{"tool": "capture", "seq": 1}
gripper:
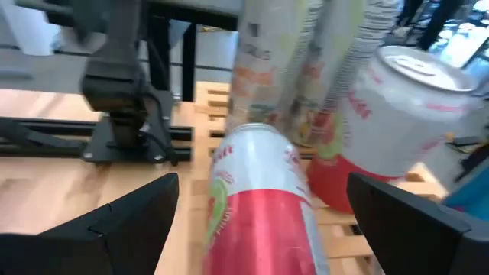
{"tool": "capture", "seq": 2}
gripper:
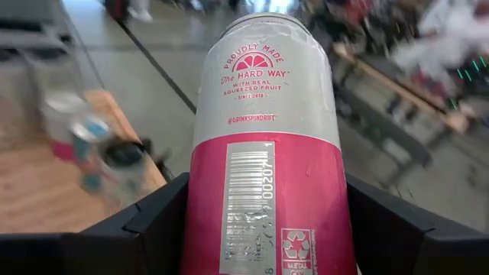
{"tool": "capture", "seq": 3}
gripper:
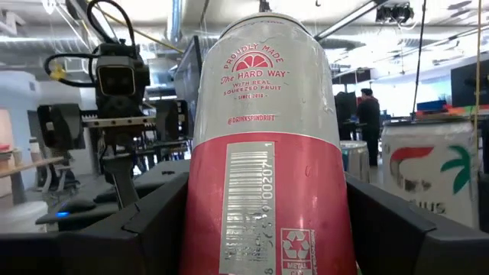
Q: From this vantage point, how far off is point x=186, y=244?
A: 8.0 centimetres
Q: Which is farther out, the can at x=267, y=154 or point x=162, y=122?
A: point x=162, y=122
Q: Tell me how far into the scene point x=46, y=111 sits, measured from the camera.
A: 29.9 centimetres
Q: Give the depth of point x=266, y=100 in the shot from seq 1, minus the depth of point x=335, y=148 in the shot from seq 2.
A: 11.5 centimetres
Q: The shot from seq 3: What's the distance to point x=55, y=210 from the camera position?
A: 91.4 centimetres
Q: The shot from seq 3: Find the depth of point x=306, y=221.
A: 7.4 centimetres
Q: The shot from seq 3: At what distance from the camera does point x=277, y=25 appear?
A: 10.4 centimetres
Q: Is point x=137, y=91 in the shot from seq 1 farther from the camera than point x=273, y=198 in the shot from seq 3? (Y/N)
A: Y
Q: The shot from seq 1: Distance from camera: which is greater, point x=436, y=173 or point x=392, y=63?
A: point x=436, y=173
